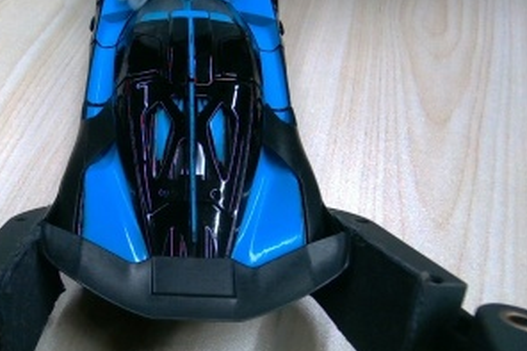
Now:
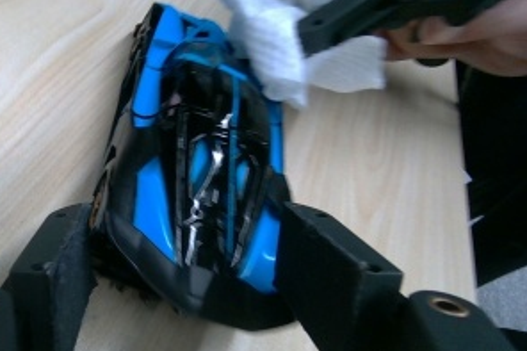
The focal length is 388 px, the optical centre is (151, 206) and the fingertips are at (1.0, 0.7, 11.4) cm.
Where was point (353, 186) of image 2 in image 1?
[414, 88]
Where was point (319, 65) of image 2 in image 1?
out of view
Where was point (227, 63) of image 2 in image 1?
[188, 6]
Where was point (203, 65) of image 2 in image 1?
[155, 20]
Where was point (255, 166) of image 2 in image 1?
[233, 113]
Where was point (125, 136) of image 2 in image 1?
[78, 133]
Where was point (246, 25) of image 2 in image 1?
out of view
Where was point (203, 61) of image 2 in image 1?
[157, 16]
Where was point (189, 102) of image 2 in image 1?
[137, 70]
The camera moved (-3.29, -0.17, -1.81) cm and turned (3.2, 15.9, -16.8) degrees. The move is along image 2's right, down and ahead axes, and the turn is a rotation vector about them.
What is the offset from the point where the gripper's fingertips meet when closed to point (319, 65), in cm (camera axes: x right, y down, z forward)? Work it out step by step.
Match in image 1: out of view, so can't triangulate
Depth ≈ 15.7 cm
Right of the camera = (x − centre x) × depth ÷ focal length = (319 − 151) × 15.7 ÷ 388 = 6.8 cm
Down from the camera = (y − centre y) × depth ÷ focal length = (65 − 206) × 15.7 ÷ 388 = -5.7 cm
From the fingertips = (right, down, depth) − fingertips = (6.8, -5.7, 15.7) − (1.0, 0.7, 11.4) = (5.8, -6.4, 4.3) cm
Between the fingers? no
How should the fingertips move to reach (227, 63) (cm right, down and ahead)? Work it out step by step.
Match in image 1: (188, 6)
Lens distortion: small
With the camera's turn undone = (188, 6) rotated by (-3.2, -15.9, 16.8) degrees = (133, 37)
Shift in x = 133 − 227 = -94 px
Pixels from centre = 133 − 151 = -18 px
Depth = (focal length × move right − pixels from centre × move ahead) ÷ shift = (388 × (-3.29) − (-18) × (-1.81)) ÷ (-94) = (-1276.52 − 32.58) ÷ (-94) = -1309.1 ÷ (-94) = 13.9 cm
Right of the camera = (x − centre x) × depth ÷ focal length = (227 − 151) × 13.9 ÷ 388 = 2.7 cm
Down from the camera = (y − centre y) × depth ÷ focal length = (63 − 206) × 13.9 ÷ 388 = -5.1 cm
From the fingertips = (right, down, depth) − fingertips = (2.7, -5.1, 13.9) − (1.0, 0.7, 11.4) = (1.7, -5.8, 2.5) cm
Between the fingers? no
